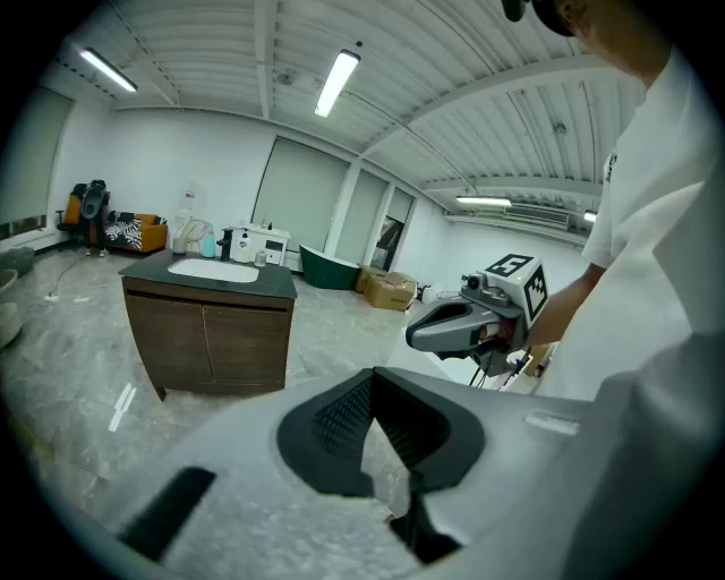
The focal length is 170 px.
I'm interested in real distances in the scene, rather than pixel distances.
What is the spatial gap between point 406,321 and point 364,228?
2.340 meters

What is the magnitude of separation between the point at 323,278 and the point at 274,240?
1.068 m

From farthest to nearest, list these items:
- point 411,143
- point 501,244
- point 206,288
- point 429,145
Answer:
point 501,244 → point 411,143 → point 429,145 → point 206,288

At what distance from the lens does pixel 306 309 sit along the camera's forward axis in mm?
2182

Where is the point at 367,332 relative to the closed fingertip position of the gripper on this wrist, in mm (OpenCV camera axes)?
(3, 519, 2038)

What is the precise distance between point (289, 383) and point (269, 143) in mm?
3807

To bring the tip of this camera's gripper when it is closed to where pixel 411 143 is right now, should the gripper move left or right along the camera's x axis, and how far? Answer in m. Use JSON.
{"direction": "right", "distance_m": 0.738}

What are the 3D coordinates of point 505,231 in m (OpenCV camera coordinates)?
(3.343, -1.356, 3.343)

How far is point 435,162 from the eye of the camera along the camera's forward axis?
8.649 feet

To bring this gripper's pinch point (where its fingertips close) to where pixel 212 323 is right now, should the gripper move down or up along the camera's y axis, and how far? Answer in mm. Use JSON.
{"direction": "down", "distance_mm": 94}

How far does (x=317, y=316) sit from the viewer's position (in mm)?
2123

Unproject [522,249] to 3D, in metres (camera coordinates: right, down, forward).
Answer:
(3.477, -0.852, 2.987)

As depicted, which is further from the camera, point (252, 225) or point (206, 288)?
point (252, 225)

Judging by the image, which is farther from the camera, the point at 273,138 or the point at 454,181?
the point at 454,181

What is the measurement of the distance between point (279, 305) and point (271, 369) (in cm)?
39.4

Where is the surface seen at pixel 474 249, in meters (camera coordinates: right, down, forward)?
(2.846, -1.014, 4.057)

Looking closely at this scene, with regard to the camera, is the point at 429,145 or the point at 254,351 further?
the point at 429,145

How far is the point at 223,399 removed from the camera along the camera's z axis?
69.6 centimetres

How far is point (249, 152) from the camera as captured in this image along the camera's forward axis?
88.25 inches

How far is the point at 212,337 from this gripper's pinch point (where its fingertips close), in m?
0.833

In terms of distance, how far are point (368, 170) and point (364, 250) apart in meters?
1.850

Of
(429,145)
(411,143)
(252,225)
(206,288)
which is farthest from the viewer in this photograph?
(252,225)

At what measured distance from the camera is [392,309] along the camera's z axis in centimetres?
323.4

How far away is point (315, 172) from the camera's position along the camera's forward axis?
2.994 m

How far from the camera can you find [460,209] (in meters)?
4.372

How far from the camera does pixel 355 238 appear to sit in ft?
12.754

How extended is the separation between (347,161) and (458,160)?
2.168m
